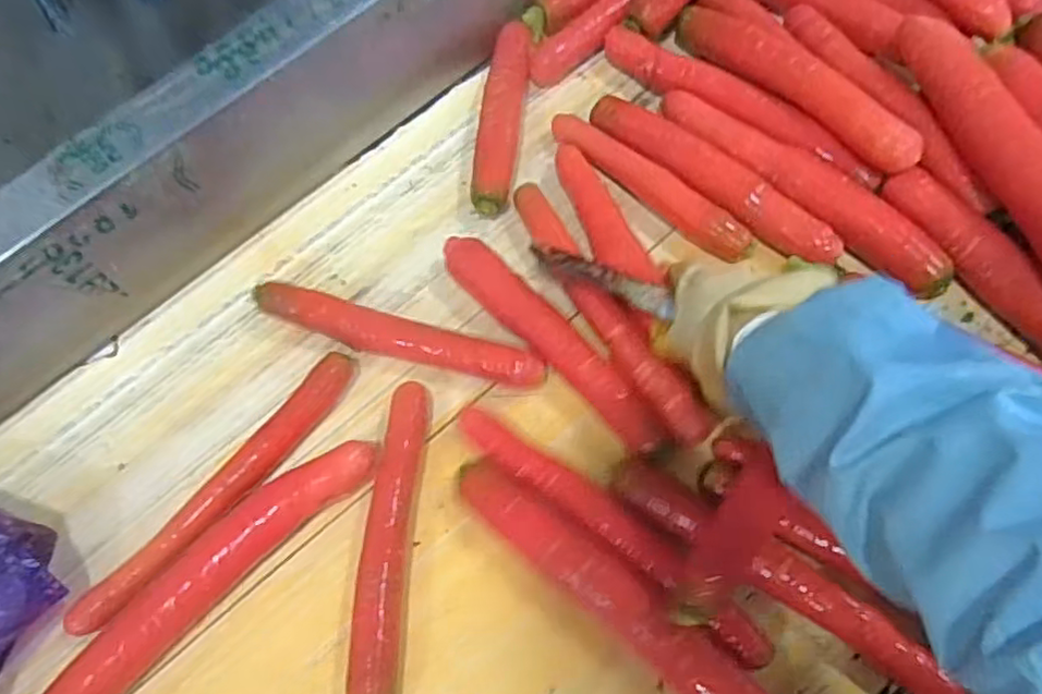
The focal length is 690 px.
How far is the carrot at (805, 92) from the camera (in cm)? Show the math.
Opposite edges: (686, 9), (920, 161)
True size ≈ 22.6 cm
Size in the image = √((920 - 686)² + (161 - 9)²) = 279 px
Depth = focal length × true size / size in the image = 690 × 22.6 / 279 = 55.9 cm
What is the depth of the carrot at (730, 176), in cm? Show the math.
Opposite edges: (602, 99), (836, 263)
True size ≈ 23.0 cm
Size in the image = √((836 - 602)² + (263 - 99)²) = 286 px
Depth = focal length × true size / size in the image = 690 × 23.0 / 286 = 55.5 cm
